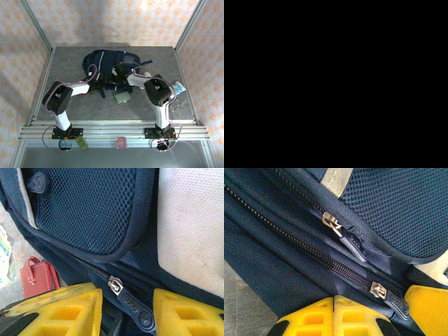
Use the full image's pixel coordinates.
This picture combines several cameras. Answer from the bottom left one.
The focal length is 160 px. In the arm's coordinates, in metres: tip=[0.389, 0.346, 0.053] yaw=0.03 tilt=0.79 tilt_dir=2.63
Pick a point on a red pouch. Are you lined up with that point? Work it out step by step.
Red pouch: at (36, 274)
Spot straight below the gripper: (132, 294)
Offset right in the picture ~ -0.181 m
Offset up in the picture ~ -0.028 m (measured parallel to the ground, though from here the point appears above the landing spot)
Picture right, in the arm's axes = (cos(yaw), sin(yaw)) = (cos(0.03), sin(0.03)) = (1.000, 0.030)
Picture up, in the arm's axes = (-sin(yaw), cos(yaw)) = (-0.030, 1.000)
Move = offset right * picture right + offset up * picture up = -0.181 * (1.000, 0.030) + (-0.028) * (-0.030, 1.000) = (-0.180, -0.033) m
New position = tip + move = (0.389, 0.346) + (-0.180, -0.033) = (0.209, 0.313) m
Length of the move = sqrt((-0.180)**2 + (-0.033)**2) = 0.183 m
Lined up (within 0.02 m)? 0.183 >= 0.02, so no
